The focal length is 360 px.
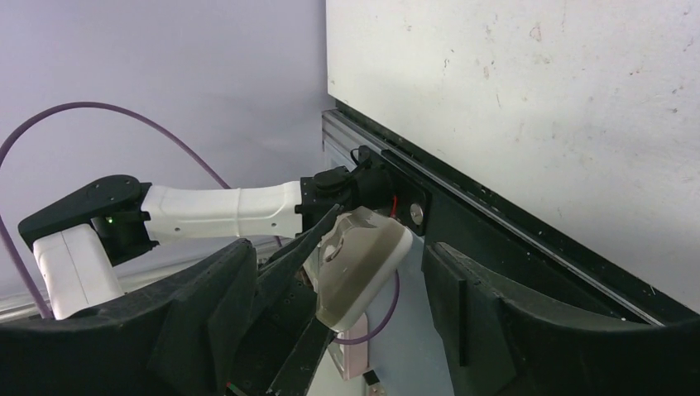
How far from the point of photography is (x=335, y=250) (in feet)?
0.48

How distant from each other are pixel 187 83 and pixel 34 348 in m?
0.68

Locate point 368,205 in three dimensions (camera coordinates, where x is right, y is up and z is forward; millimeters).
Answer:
(27, -11, 519)

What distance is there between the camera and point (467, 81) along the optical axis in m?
0.36

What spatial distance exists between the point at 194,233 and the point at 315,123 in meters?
0.39

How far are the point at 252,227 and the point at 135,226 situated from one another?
140mm

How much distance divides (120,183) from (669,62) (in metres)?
0.53

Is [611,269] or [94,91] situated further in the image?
[94,91]

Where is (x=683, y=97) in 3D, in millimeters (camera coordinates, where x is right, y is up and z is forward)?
(193, 58, 207)

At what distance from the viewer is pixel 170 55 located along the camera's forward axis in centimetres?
60.1

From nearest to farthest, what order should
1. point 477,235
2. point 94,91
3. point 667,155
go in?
point 667,155 < point 477,235 < point 94,91

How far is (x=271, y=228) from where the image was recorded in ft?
1.56

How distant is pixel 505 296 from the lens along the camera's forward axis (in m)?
0.08

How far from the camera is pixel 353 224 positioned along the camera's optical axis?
0.486 ft

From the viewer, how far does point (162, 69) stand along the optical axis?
605 millimetres

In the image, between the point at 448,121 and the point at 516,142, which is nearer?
the point at 516,142

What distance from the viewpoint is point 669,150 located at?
21.7cm

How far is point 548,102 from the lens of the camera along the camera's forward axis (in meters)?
0.28

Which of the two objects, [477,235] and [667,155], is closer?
[667,155]

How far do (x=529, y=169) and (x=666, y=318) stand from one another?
141 millimetres

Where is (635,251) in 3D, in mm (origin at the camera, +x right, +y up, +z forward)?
(196, -37, 246)

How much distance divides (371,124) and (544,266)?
37.6 cm

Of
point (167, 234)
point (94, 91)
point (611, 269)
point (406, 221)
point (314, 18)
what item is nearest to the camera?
point (611, 269)
